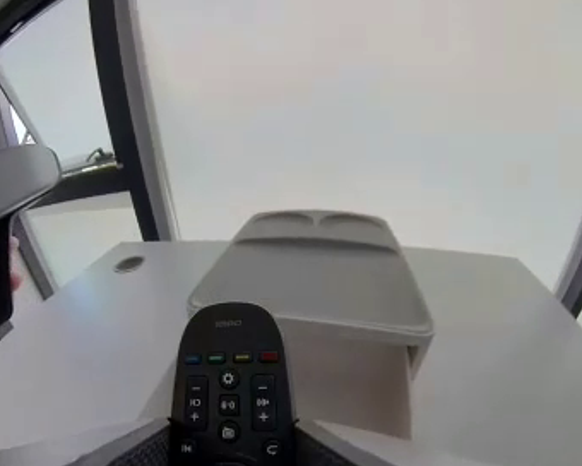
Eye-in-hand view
the surface at (447, 415) z distance from camera (cm) = 19.6
est. distance the remote control at (225, 358) to the surface at (26, 293) (cm) = 159.5
more remote of the surface at (26, 293) and the remote control at (225, 358) = surface at (26, 293)
the surface at (64, 221) range from camera (cm) = 91.9
camera-nearest of the surface at (463, 336) and the surface at (180, 204) = surface at (463, 336)
camera range to the surface at (38, 274) (cm) = 96.9
Euclidean the surface at (463, 336)–the surface at (64, 221) (cm) = 140.6
the surface at (199, 60)–the surface at (38, 274) distance (cm) = 131.1
